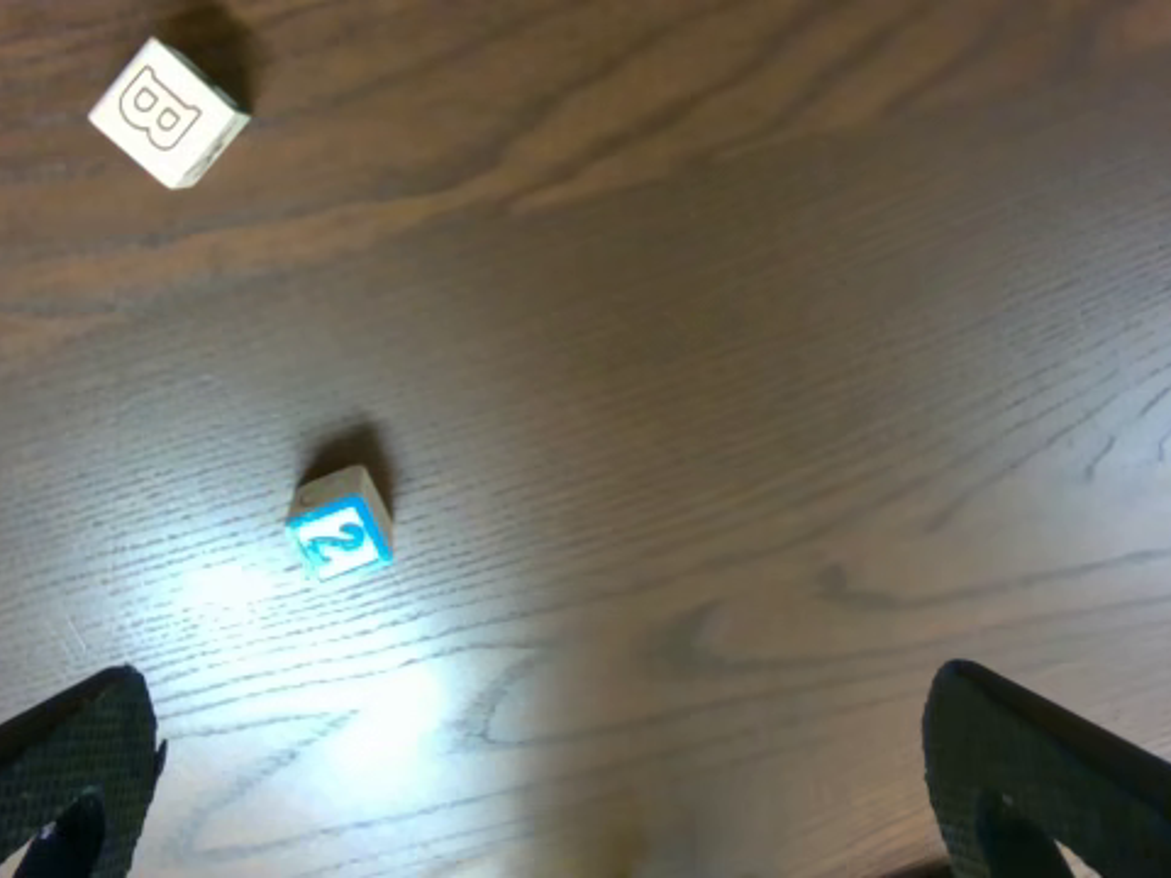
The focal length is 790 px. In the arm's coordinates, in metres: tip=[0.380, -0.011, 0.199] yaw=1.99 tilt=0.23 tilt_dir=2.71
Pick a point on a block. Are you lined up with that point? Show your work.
Block: pixel (169, 118)
Going straight down, the gripper lands at: (433, 375)
Gap right in the image ≈ -0.076 m
Gap up in the image ≈ 0.085 m
Image right, in the arm's axes = (cos(yaw), sin(yaw)) = (cos(1.99), sin(1.99)) = (-0.407, 0.913)
Image up, in the arm's axes = (-sin(yaw), cos(yaw)) = (-0.913, -0.407)
Move = gap right * image right + gap up * image up = -0.076 * (-0.407, 0.913) + 0.085 * (-0.913, -0.407) = (-0.047, -0.104) m
Goal = tip + move = (0.380, -0.011) + (-0.047, -0.104) = (0.333, -0.115) m
Distance to move = sqrt((-0.047)^2 + (-0.104)^2) = 0.114 m
Lined up (within 0.02 m)? 0.114 >= 0.02, so no
